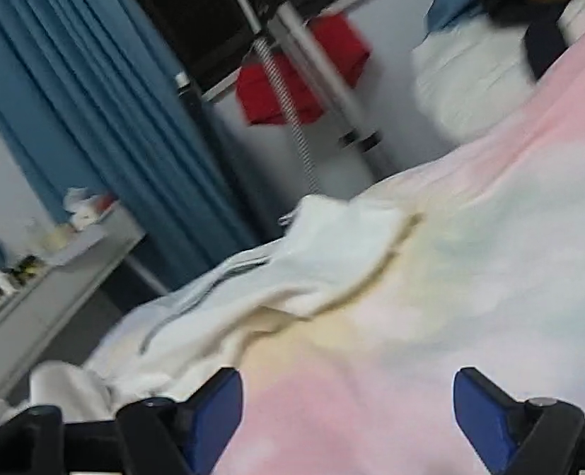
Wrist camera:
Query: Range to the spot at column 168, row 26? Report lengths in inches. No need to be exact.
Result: 71 in
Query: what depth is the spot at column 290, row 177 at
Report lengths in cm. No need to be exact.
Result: 180 cm
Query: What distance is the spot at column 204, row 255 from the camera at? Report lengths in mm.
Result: 2054 mm
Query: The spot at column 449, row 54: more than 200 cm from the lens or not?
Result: No
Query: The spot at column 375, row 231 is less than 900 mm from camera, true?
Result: Yes
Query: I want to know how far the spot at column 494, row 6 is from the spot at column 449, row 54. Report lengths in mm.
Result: 161 mm
